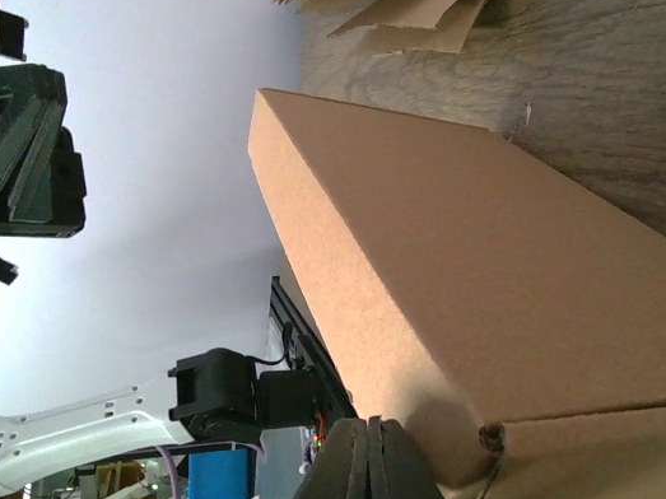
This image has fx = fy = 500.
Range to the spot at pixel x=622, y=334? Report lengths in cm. That's 10.6 centimetres.
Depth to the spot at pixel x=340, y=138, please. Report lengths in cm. I'd say 18.9 centimetres.
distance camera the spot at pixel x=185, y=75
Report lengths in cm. 72.6 centimetres.
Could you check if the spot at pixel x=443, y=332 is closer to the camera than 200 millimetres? yes
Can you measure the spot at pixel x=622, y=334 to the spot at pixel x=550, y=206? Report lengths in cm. approx 8.0 centimetres
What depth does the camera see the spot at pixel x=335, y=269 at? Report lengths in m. Looks like 0.129 metres.
